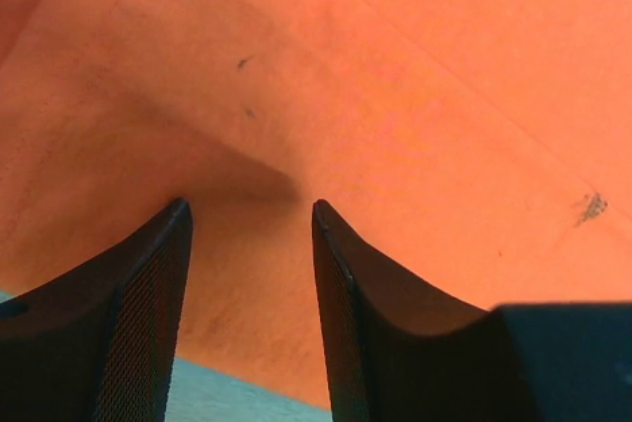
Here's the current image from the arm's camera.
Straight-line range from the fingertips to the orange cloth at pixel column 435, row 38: 7.9 centimeters.
